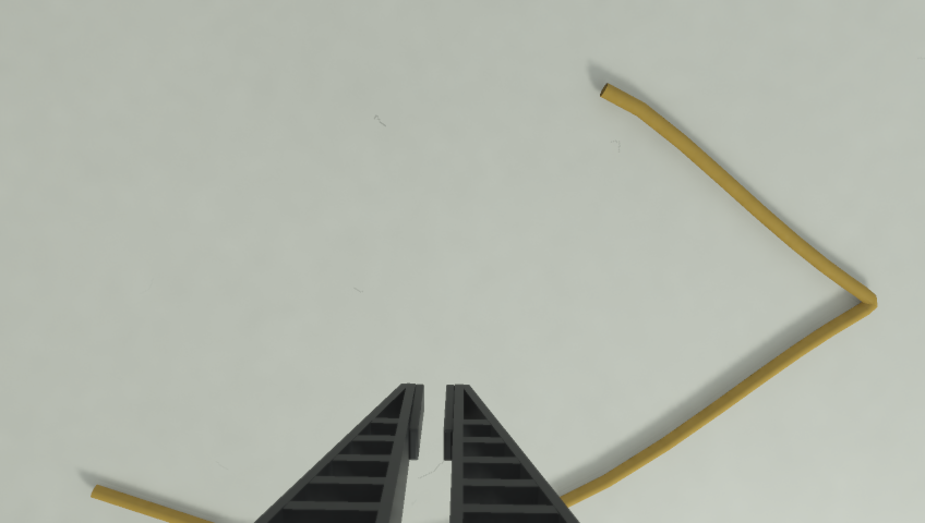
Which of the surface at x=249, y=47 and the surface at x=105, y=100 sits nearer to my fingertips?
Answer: The surface at x=249, y=47.
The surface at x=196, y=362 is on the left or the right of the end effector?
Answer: Left.
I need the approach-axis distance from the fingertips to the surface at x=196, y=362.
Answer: 78 mm.
